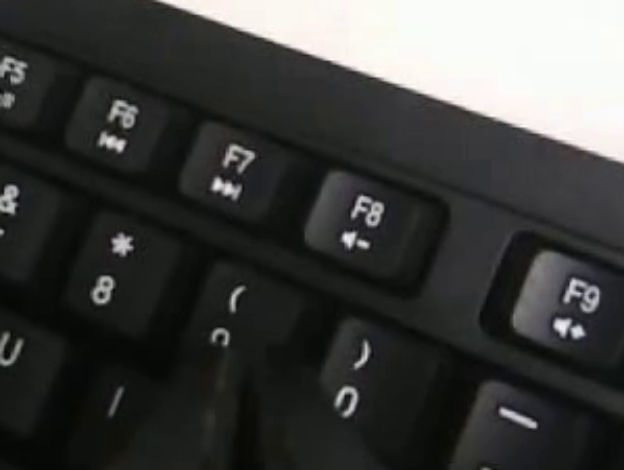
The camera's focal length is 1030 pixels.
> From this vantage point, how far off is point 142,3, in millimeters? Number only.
152
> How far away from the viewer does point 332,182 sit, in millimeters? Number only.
140
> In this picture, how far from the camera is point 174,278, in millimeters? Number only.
143
